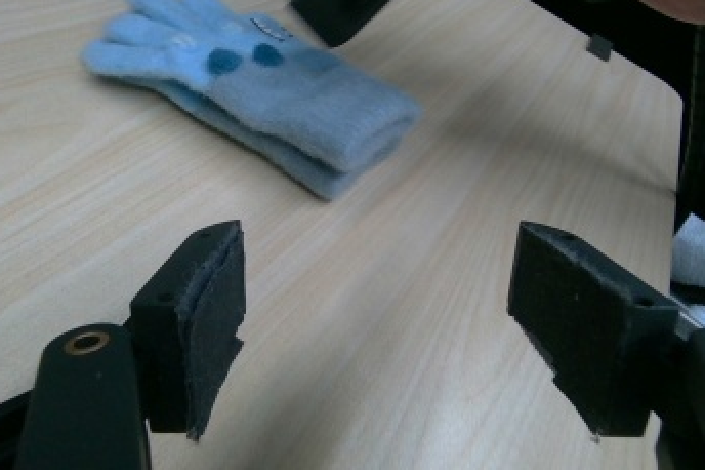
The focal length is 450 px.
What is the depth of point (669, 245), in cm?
23.3
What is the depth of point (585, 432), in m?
0.15
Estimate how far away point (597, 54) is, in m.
0.38
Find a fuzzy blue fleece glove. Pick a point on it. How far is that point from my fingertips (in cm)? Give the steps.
Where the fingertips would meet: pixel (378, 253), depth: about 11.4 cm
Fuzzy blue fleece glove: pixel (263, 85), depth: about 17.1 cm
Forward = object depth - fingertip depth = 17.1 - 11.4 = 5.7 cm
Right of the fingertips: about -3.9 cm
Down from the fingertips: about -6.1 cm
Total distance = sqrt(forward^2 + right^2 + down^2) = sqrt(5.7^2 + (-3.9)^2 + (-6.1)^2) = 9.2 cm
